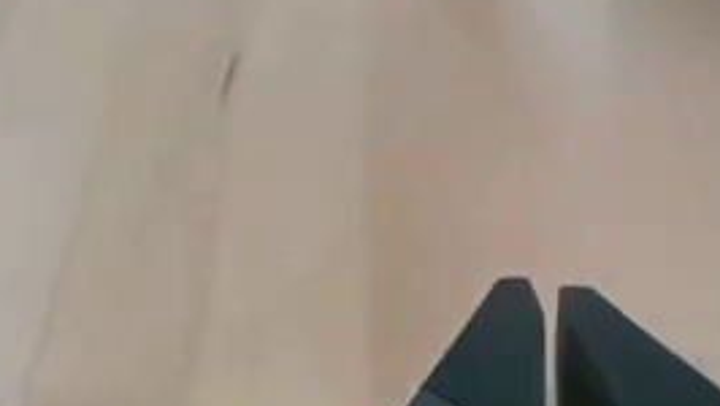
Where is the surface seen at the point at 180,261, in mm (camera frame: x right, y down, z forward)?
(-53, 17, 277)

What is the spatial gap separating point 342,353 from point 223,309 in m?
0.04

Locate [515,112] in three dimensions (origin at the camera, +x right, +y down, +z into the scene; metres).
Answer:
(0.054, -0.032, 0.301)

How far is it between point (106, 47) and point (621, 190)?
0.660 feet

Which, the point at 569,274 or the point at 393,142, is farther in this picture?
the point at 393,142

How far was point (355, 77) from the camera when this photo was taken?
32.2 cm

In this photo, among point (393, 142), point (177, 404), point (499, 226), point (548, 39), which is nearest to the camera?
point (177, 404)

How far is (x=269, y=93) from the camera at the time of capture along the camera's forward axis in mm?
322

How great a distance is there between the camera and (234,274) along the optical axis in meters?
0.27

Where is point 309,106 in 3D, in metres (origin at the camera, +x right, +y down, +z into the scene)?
(-0.016, -0.034, 0.314)

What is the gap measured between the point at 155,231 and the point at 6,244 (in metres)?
0.05

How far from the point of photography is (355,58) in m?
0.33

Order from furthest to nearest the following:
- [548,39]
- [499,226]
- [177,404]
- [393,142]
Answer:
[548,39]
[393,142]
[499,226]
[177,404]

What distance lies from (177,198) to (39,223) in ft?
0.14

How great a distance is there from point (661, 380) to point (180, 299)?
0.681 ft

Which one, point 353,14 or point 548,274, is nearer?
point 548,274

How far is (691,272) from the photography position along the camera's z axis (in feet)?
0.82

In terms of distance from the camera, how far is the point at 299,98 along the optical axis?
0.32 metres

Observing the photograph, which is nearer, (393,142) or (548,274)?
(548,274)

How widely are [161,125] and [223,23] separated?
0.186 feet

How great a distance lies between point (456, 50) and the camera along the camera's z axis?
32.5 centimetres

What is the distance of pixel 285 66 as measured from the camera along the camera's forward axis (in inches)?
12.98

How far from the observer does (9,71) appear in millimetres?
347
